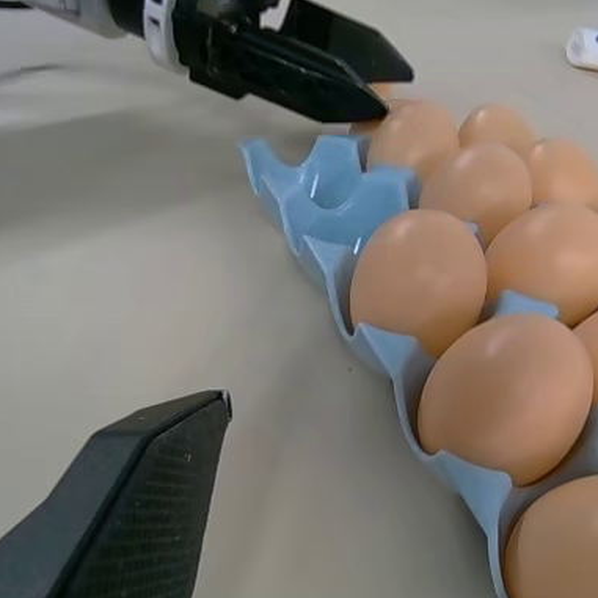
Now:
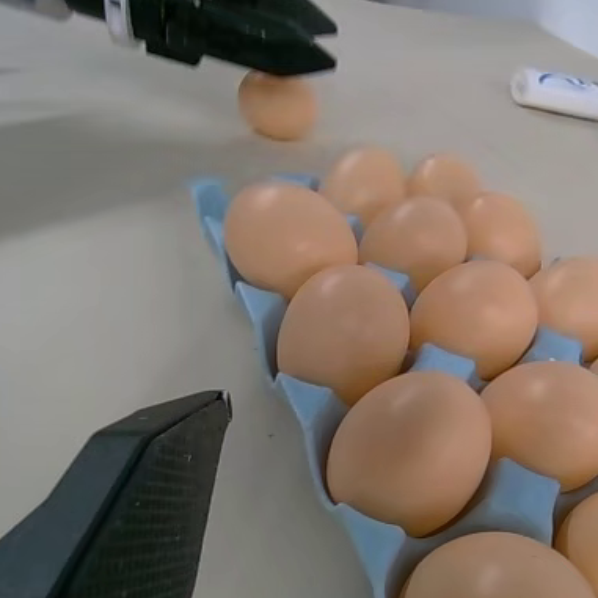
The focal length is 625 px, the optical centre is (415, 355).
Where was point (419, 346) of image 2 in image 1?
[499, 292]
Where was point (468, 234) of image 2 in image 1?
[532, 181]
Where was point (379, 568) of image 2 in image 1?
[489, 516]
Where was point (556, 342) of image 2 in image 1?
out of view
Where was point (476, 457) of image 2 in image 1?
[574, 400]
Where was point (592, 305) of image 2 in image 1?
out of view
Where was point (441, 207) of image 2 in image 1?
[510, 155]
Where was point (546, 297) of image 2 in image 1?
out of view
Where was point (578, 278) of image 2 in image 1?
out of view
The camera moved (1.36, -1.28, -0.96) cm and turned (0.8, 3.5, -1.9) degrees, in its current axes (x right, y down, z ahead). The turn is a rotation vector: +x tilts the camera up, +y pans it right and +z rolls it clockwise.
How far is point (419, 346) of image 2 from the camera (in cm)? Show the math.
Same point in image 1: (499, 292)
Lens distortion: small
With the camera's turn undone = (499, 292) rotated by (-0.8, -3.5, 1.9) degrees = (462, 303)
Parallax in x = 462 - 419 = 43 px
Pixels from centre = 462 - 415 = 47 px
Depth = (focal length * move right - pixels from centre * move ahead) / parallax = (625 * 1.36 - 47 * (-0.96)) / 43 = (850 - (-45.12)) / 43 = 895.12 / 43 = 20.8 cm
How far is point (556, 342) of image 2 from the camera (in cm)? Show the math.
Same point in image 1: out of view, so can't triangulate
Estimated depth ~ 22.0 cm
